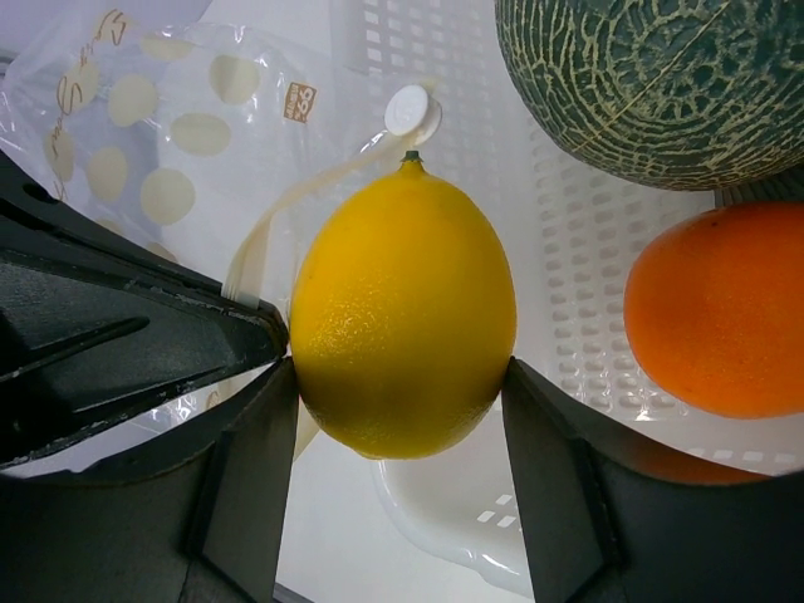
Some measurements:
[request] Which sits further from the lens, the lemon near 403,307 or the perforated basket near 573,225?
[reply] The perforated basket.
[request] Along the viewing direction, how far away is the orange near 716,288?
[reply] Approximately 150 millimetres.
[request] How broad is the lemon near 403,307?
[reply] Approximately 64 millimetres.
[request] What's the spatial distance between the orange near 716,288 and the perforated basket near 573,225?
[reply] Approximately 122 millimetres.
